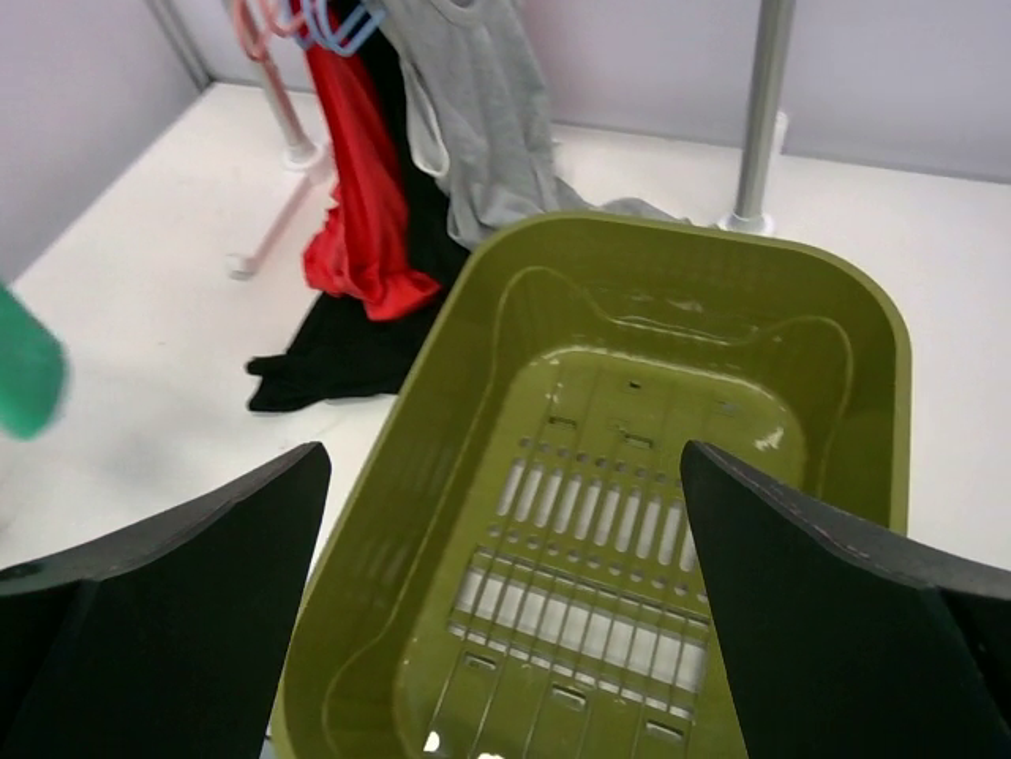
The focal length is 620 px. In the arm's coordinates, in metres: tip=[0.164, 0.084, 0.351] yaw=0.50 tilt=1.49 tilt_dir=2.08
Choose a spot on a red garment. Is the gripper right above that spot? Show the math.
Red garment: at (356, 256)
Spot straight below the gripper: (571, 684)
Error right in the image: about -0.167 m
Error up in the image: about 0.335 m
Image right, in the arm's axes = (cos(yaw), sin(yaw)) = (cos(0.50), sin(0.50)) = (0.878, 0.479)
Image up, in the arm's axes = (-sin(yaw), cos(yaw)) = (-0.479, 0.878)
Move = error right * image right + error up * image up = -0.167 * (0.878, 0.479) + 0.335 * (-0.479, 0.878) = (-0.307, 0.214) m
Goal = tip + move = (0.164, 0.084) + (-0.307, 0.214) = (-0.143, 0.298) m
Length of the move = sqrt((-0.307)^2 + 0.214^2) = 0.374 m
Lined up (within 0.02 m)? 0.374 >= 0.02, so no
